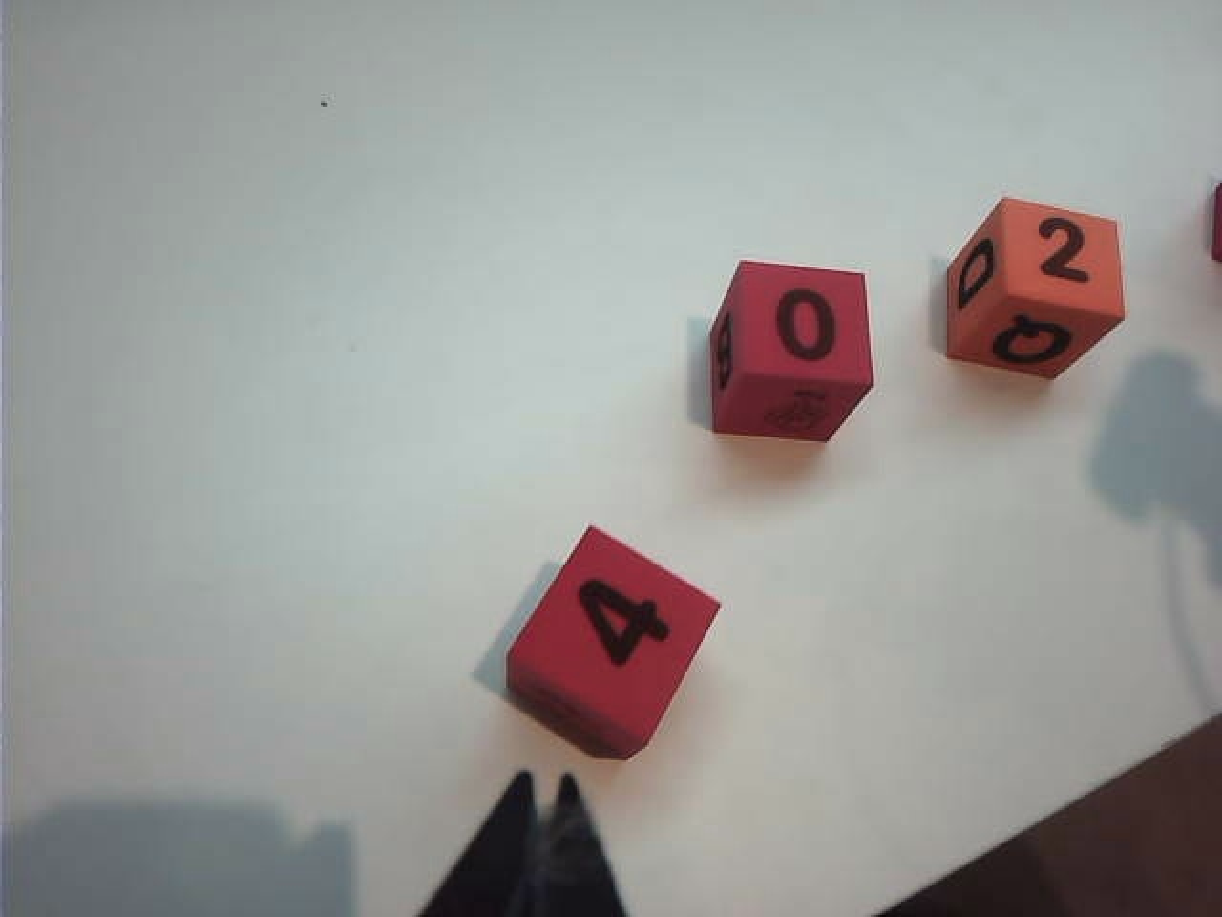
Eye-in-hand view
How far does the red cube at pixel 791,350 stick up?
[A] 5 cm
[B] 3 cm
[A]
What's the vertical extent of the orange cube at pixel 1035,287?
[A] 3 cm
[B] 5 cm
[B]
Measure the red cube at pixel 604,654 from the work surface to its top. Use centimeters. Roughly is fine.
5 cm
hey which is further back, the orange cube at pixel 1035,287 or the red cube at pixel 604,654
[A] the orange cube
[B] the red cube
[A]
